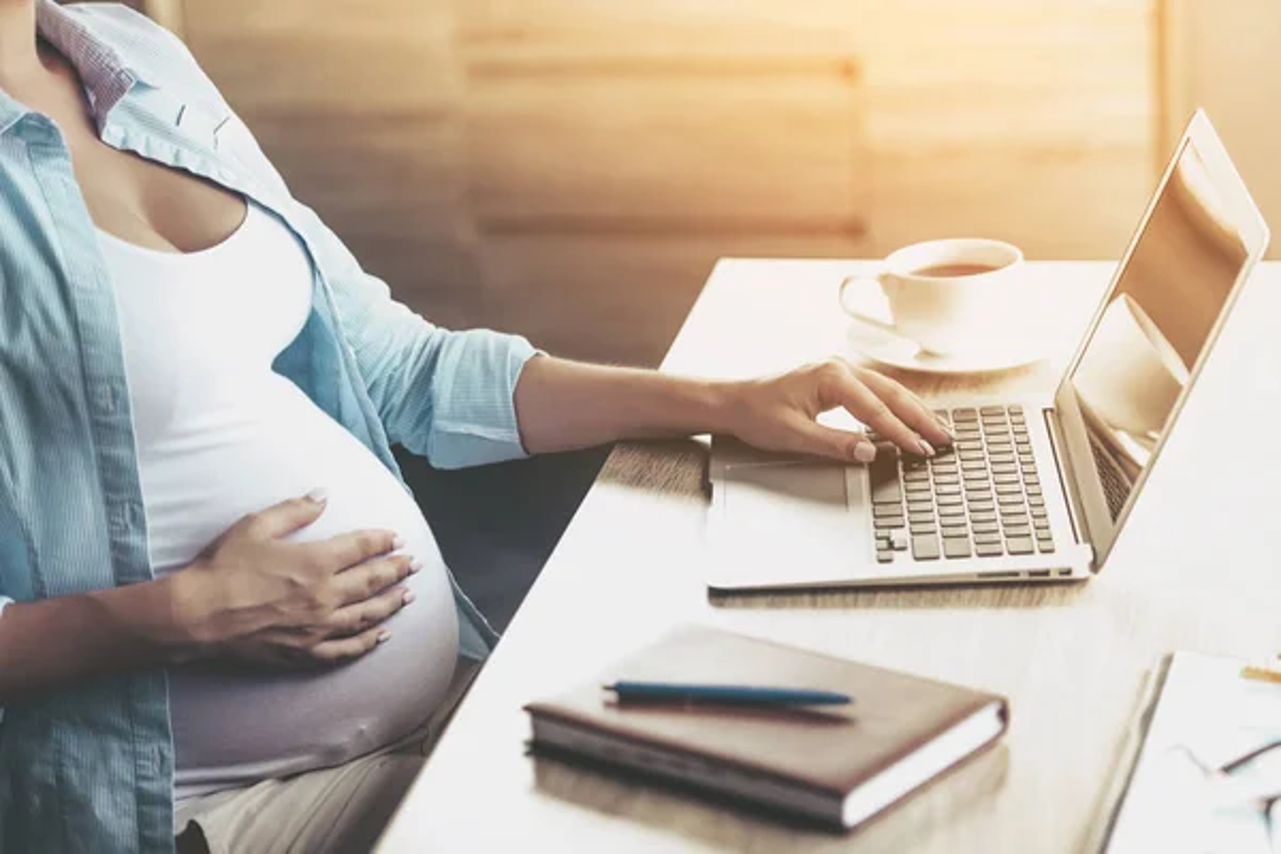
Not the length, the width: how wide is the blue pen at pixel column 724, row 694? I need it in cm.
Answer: about 0.9 cm
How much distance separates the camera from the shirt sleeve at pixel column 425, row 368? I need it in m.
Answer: about 1.869 m
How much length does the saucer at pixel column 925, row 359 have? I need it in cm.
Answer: about 14.1 cm
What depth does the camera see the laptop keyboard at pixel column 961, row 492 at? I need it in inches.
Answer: about 61.1 in
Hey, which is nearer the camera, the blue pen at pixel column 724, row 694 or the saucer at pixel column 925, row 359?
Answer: the blue pen
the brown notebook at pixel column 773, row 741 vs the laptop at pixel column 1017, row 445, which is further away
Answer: the laptop
